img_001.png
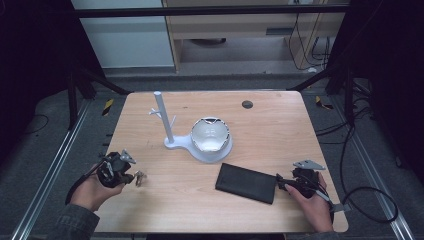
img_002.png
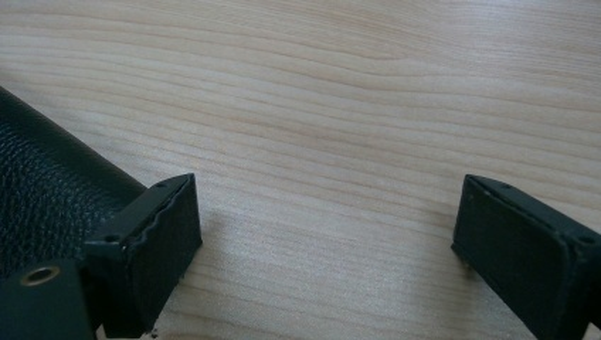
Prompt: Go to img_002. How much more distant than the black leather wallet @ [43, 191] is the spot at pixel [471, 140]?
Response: 3 cm

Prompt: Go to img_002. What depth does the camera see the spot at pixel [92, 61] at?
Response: 14 cm

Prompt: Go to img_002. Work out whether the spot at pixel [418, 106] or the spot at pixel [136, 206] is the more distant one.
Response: the spot at pixel [418, 106]

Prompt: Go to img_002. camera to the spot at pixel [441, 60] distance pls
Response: 14 cm

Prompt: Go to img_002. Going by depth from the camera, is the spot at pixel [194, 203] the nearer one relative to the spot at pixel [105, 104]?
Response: yes

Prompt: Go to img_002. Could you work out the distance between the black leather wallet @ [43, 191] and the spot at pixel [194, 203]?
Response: 4 cm

